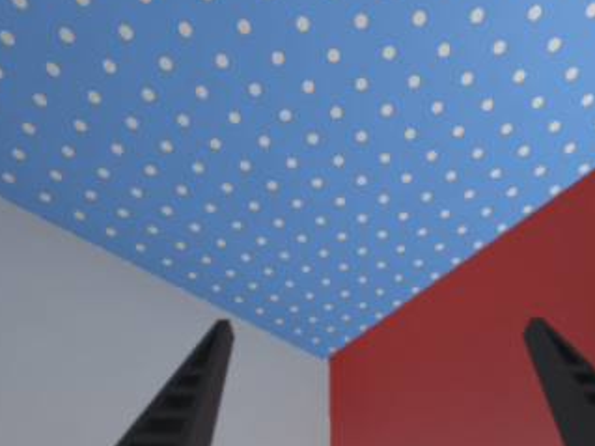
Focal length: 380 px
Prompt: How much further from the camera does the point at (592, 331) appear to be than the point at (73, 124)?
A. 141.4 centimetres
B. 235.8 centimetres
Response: A. 141.4 centimetres

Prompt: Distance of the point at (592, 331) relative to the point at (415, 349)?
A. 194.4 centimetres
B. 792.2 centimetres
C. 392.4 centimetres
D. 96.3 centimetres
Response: D. 96.3 centimetres

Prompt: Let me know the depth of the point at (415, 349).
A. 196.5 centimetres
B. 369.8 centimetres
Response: A. 196.5 centimetres

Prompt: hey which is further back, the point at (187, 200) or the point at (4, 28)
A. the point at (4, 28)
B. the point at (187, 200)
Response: B. the point at (187, 200)

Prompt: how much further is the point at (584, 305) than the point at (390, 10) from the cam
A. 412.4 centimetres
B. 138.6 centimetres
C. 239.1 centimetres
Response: B. 138.6 centimetres

